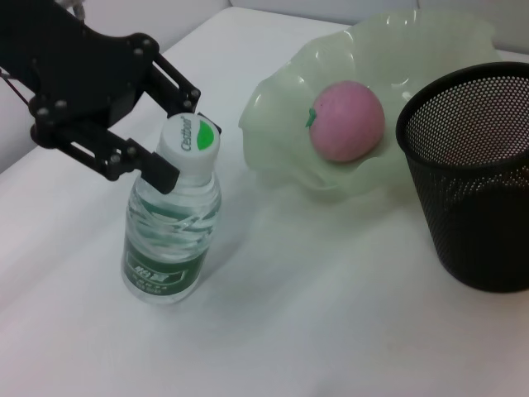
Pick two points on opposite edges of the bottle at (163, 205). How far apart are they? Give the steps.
Actual size ≈ 5.7 cm
Edges: (128, 197), (217, 218)
Size in pixels = sqrt((217 - 128)^2 + (218 - 197)^2) = 91 px
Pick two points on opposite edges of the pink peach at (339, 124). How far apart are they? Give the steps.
Actual size ≈ 6.3 cm
Edges: (311, 139), (381, 104)
Size in pixels = sqrt((381 - 311)^2 + (139 - 104)^2) = 78 px
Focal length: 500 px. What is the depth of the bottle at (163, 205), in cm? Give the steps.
Depth = focal length * actual size / size in pixels = 500 * 5.7 / 91 = 31.3 cm
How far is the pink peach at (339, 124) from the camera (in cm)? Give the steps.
Depth = focal length * actual size / size in pixels = 500 * 6.3 / 78 = 40.4 cm
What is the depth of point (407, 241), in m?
0.347
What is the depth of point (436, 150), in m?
0.307
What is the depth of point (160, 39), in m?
0.806
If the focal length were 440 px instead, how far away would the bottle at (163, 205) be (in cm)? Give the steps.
Depth = focal length * actual size / size in pixels = 440 * 5.7 / 91 = 27.6 cm
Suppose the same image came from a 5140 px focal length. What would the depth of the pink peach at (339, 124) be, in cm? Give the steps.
Depth = focal length * actual size / size in pixels = 5140 * 6.3 / 78 = 415.2 cm
